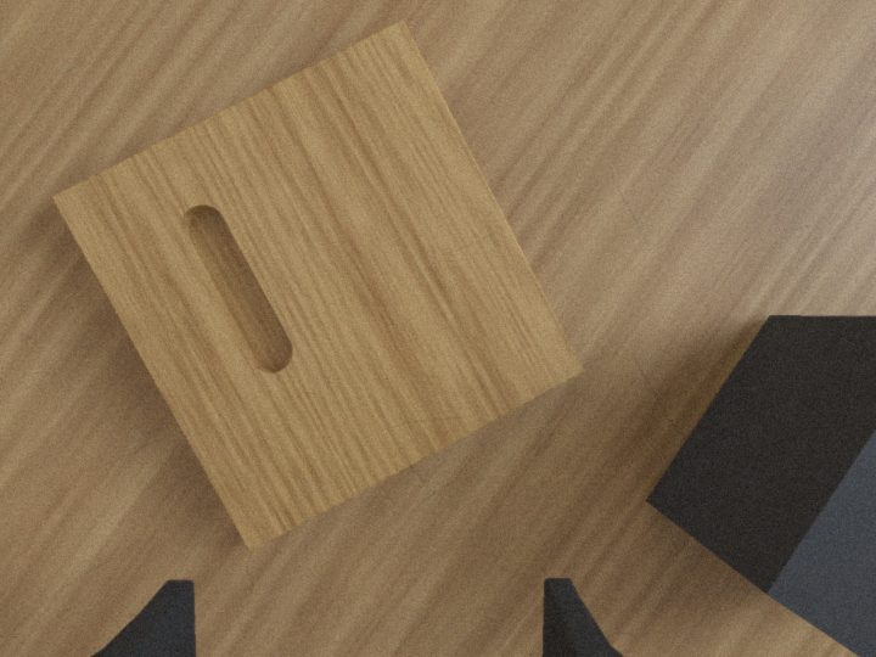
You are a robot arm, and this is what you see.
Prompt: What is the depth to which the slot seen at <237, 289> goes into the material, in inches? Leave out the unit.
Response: 0.3

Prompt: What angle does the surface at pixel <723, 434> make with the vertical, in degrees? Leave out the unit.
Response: 0

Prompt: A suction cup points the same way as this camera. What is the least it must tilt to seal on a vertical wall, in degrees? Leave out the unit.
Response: 86

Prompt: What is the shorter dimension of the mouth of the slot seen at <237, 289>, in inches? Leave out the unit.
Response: 0.5

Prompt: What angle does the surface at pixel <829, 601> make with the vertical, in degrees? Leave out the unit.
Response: 90

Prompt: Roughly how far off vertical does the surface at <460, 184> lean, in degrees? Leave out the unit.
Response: 90

